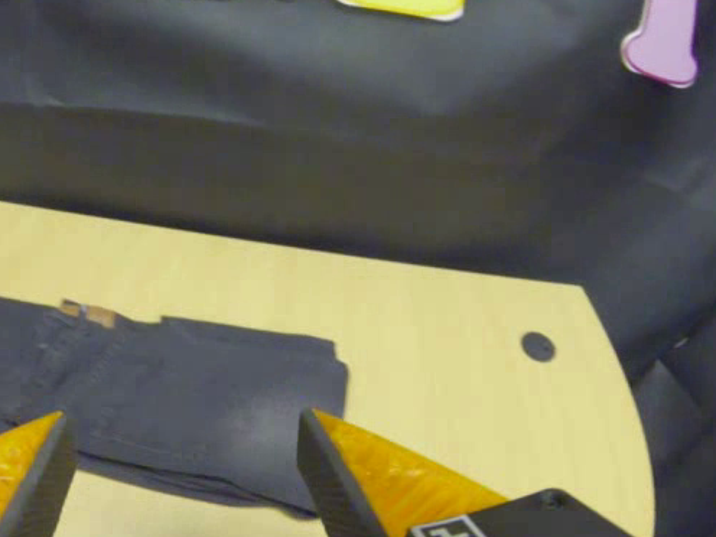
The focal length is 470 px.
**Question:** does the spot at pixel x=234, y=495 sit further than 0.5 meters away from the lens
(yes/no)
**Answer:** no

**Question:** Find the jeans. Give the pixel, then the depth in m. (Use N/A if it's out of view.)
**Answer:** x=95, y=389, 0.353 meters

